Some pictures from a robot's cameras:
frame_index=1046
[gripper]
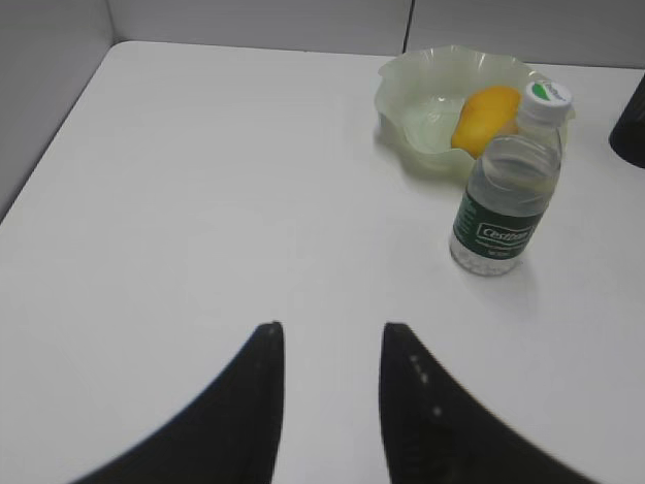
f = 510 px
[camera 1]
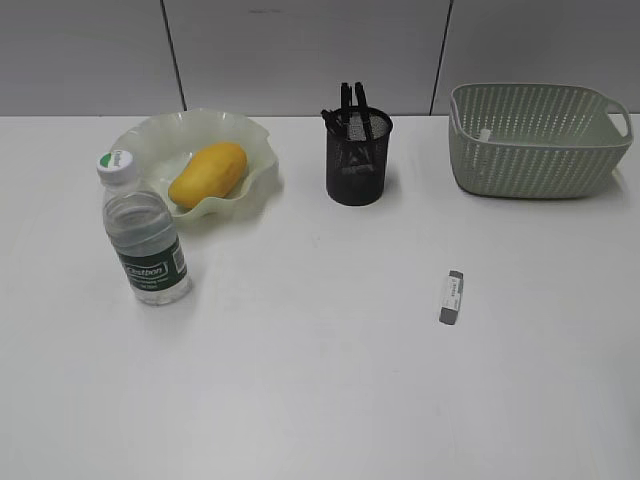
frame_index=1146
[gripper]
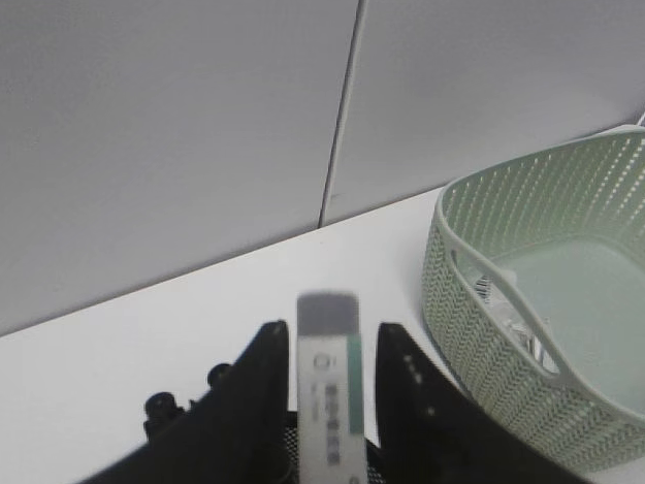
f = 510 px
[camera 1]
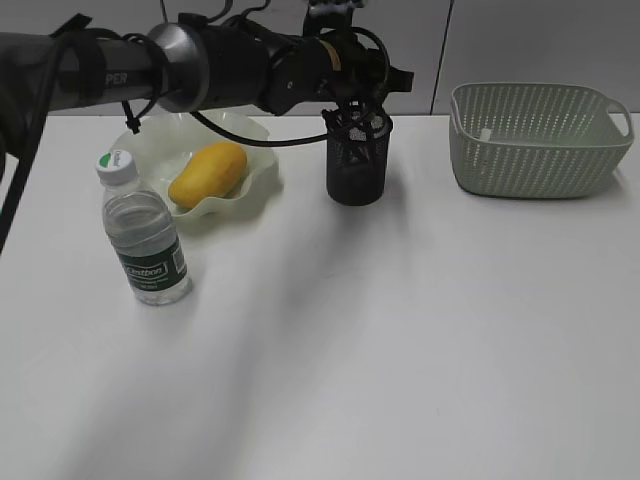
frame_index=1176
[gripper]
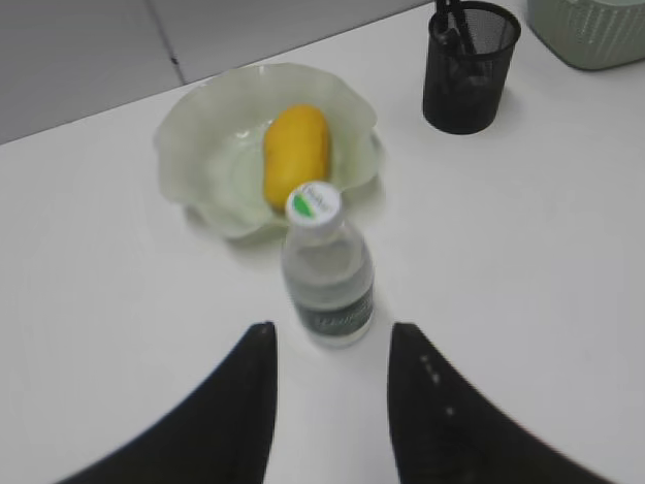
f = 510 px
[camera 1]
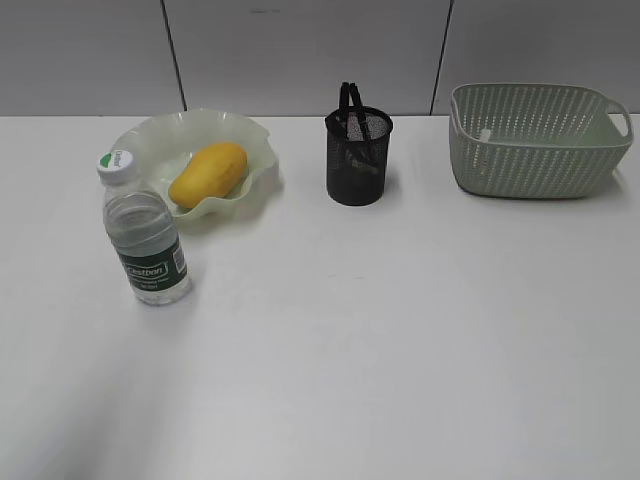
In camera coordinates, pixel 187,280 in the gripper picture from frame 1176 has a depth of 17.9 inches.
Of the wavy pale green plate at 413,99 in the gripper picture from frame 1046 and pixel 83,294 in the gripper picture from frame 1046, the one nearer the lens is pixel 83,294 in the gripper picture from frame 1046.
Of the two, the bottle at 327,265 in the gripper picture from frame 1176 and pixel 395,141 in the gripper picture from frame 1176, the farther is pixel 395,141 in the gripper picture from frame 1176.
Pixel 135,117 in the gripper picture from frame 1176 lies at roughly 22.5 inches from the camera.
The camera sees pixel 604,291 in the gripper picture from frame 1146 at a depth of 13.9 inches.
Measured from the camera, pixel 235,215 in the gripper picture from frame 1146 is 12.2 inches away.
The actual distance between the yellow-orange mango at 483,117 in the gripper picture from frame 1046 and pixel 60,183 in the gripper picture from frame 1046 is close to 16.7 inches.
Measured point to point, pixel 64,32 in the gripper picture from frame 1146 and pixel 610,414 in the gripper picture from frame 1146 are 9.8 inches apart.
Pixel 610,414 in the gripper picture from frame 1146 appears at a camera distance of 7.6 inches.
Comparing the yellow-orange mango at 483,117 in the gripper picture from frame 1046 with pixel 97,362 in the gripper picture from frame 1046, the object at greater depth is the yellow-orange mango at 483,117 in the gripper picture from frame 1046.
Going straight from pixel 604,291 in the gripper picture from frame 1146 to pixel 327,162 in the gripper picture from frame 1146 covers 8.3 inches.
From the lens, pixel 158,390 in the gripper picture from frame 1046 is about 14.2 inches away.
